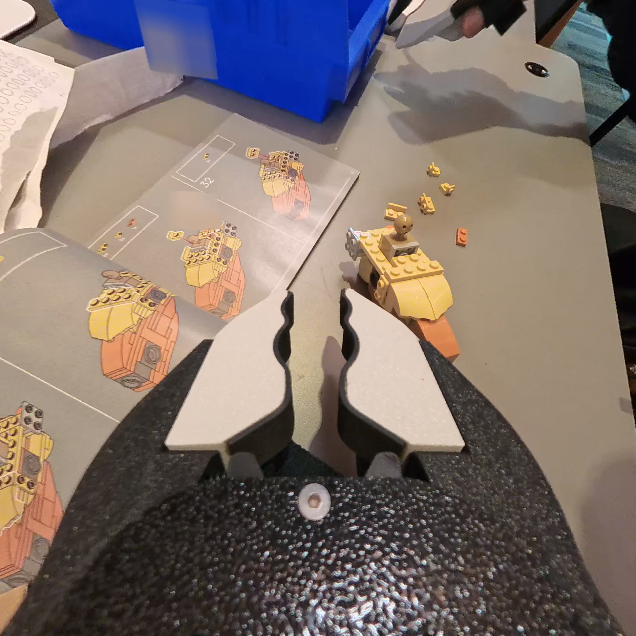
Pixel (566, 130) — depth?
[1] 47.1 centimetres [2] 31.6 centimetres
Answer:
[2]
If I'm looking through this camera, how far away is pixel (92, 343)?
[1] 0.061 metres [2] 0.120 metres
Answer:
[2]
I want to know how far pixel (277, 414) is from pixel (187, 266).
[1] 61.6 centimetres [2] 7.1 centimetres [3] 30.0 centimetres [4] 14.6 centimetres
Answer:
[4]
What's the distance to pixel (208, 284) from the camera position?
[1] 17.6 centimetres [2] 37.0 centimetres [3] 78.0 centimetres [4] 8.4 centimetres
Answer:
[1]
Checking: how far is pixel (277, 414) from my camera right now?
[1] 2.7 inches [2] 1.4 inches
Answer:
[1]
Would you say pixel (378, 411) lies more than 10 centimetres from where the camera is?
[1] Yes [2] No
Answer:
[2]
